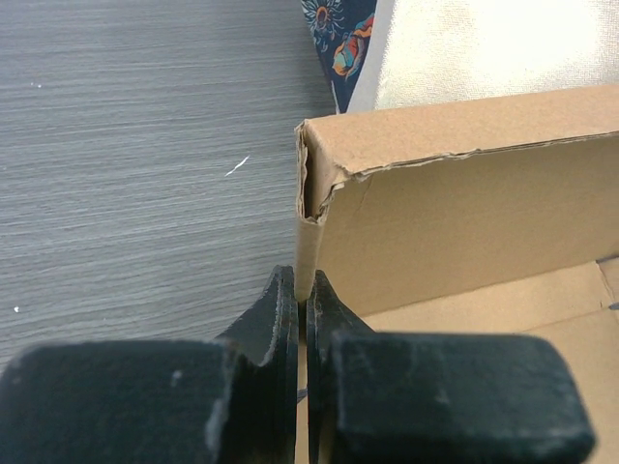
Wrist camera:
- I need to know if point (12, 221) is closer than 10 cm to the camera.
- no
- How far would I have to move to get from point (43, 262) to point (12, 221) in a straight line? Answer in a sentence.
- The estimated distance from point (12, 221) to point (43, 262) is 38 mm.
